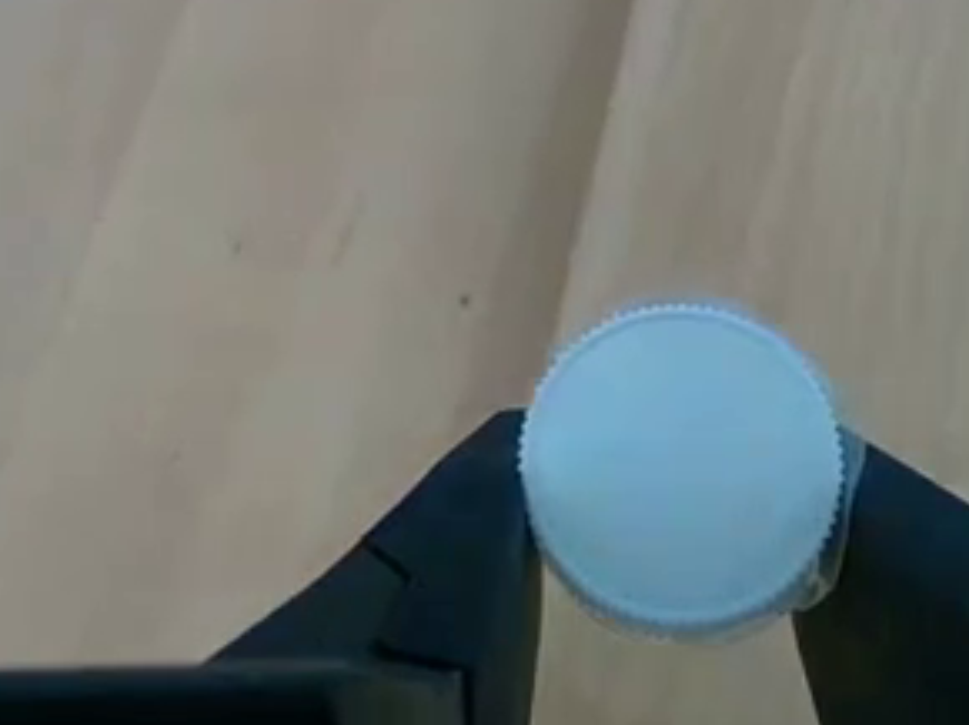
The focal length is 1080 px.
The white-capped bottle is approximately 2.8 centimetres in width.
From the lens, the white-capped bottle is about 9.0 centimetres away.
